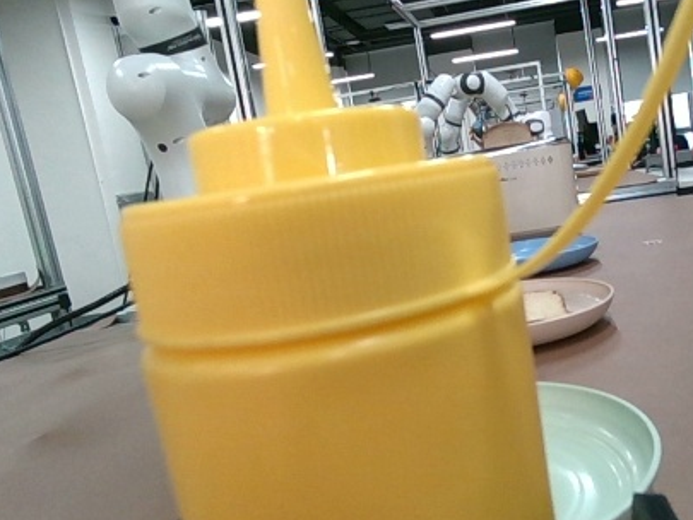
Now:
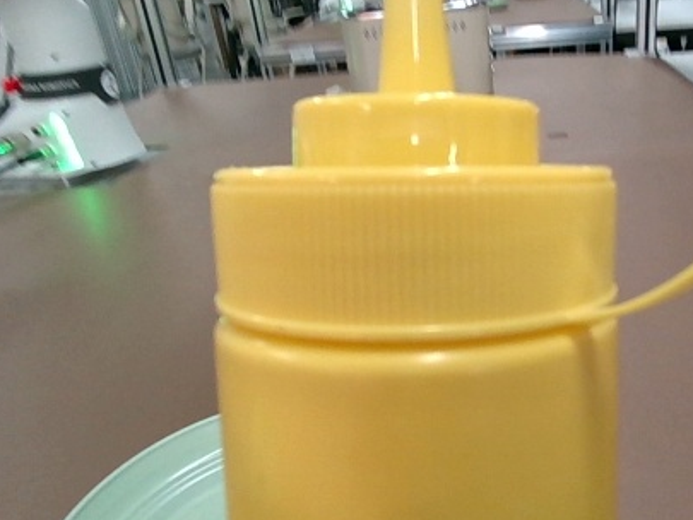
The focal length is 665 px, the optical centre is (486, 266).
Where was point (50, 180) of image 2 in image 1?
hidden
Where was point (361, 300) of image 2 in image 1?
moved
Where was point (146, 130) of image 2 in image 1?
hidden
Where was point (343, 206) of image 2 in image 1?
moved
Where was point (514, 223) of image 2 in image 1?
moved
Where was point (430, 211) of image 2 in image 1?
moved
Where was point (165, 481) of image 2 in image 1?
hidden
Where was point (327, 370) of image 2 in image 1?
moved
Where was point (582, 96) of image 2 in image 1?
[666, 219]
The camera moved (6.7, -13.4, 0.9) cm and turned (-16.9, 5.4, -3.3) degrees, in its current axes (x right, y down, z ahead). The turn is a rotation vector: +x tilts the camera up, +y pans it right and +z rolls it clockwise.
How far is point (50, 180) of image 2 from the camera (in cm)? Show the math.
In image 1: hidden, so can't triangulate
Depth: about 93.9 cm
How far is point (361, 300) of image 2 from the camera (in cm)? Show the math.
In image 1: it moved, so can't triangulate
Depth: about 7.8 cm
